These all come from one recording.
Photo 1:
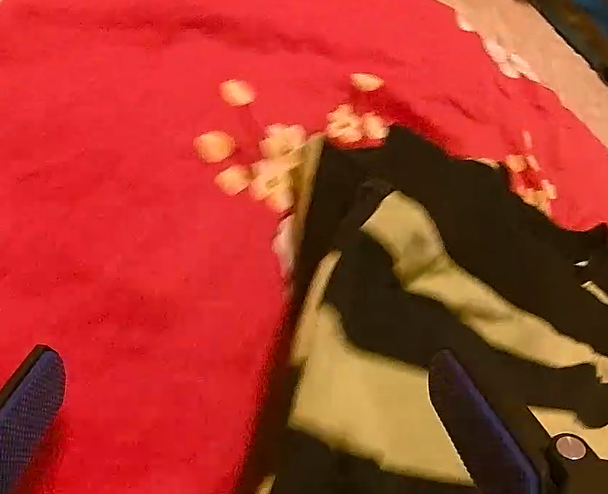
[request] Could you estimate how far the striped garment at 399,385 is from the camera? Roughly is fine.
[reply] 16 cm
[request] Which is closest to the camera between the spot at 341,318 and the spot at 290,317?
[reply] the spot at 341,318
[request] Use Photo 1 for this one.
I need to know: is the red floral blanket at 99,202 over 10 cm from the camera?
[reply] yes
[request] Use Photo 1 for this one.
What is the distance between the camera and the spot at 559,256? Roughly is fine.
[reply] 29 cm
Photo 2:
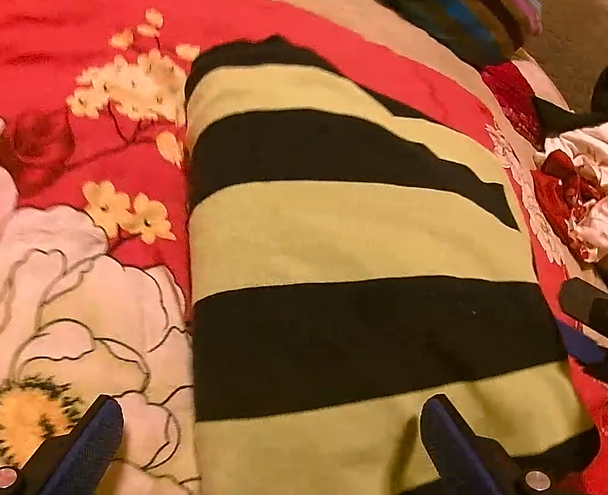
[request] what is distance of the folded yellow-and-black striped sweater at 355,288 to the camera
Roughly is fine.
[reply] 13 cm
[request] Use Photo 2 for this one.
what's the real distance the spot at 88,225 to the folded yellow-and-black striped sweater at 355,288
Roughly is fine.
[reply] 11 cm
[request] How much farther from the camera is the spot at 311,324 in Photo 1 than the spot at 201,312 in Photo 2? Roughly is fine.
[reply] 3 cm
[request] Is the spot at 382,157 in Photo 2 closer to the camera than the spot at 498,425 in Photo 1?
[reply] no
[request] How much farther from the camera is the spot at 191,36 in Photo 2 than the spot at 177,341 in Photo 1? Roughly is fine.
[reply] 8 cm
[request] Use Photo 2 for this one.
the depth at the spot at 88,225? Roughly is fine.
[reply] 14 cm
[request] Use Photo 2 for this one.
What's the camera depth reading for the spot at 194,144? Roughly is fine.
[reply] 16 cm
